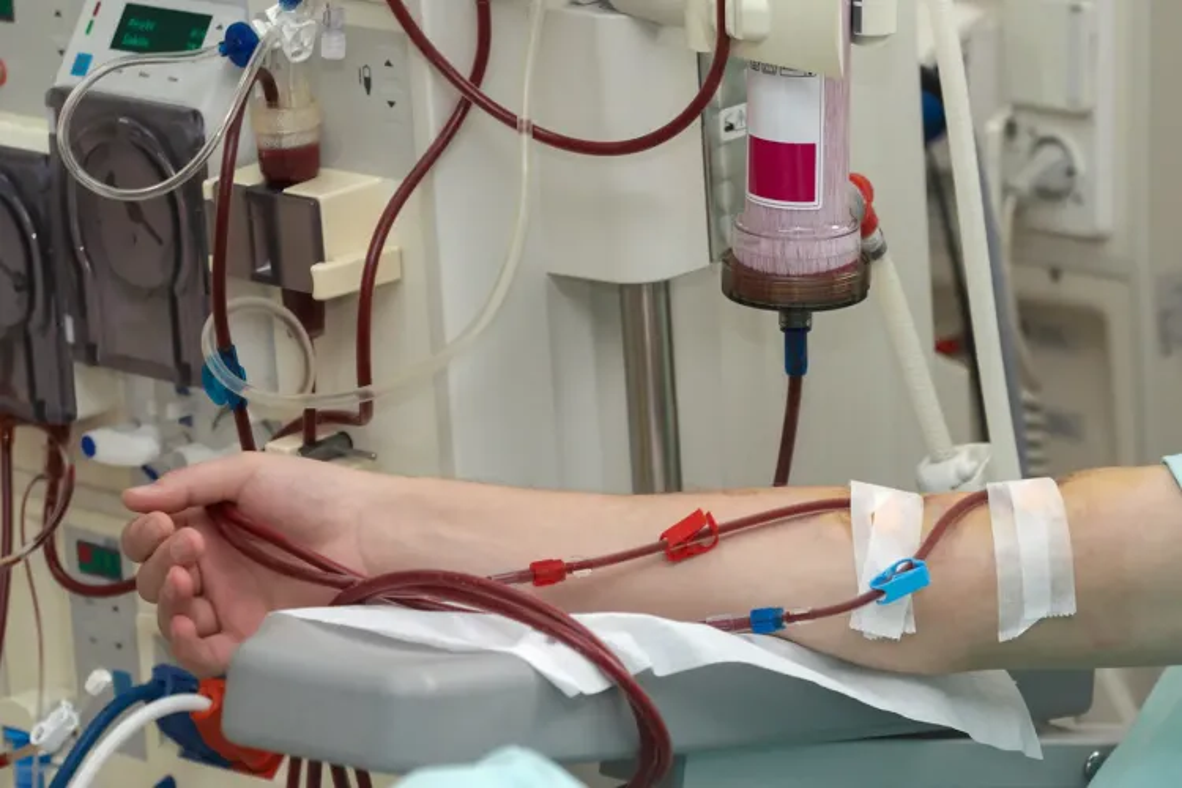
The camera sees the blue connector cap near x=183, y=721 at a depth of 68 in.
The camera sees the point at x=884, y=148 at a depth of 71 in.
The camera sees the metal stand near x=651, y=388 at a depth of 67 in.
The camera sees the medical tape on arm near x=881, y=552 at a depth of 57 in.
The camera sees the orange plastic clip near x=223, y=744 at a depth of 68 in.
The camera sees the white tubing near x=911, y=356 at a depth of 66 in.
